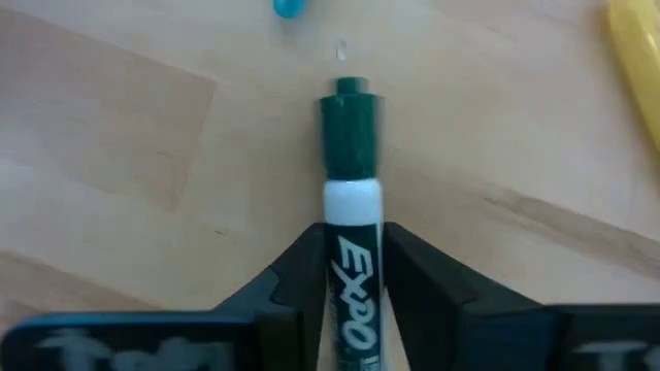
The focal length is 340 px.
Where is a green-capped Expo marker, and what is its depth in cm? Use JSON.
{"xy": [349, 108], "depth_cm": 9.3}
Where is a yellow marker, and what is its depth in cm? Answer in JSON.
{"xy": [642, 35], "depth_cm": 10.7}
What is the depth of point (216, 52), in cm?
10.4
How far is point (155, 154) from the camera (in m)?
0.107
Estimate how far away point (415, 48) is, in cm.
10.8
